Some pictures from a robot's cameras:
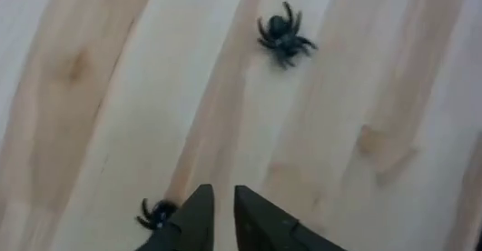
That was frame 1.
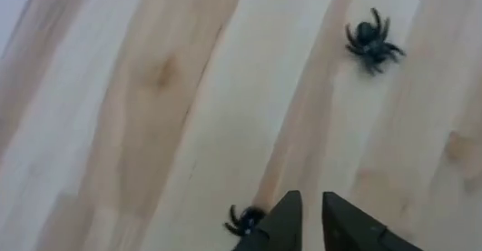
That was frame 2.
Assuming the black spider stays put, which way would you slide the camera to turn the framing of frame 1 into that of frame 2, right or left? left
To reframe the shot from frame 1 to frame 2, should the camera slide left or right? left
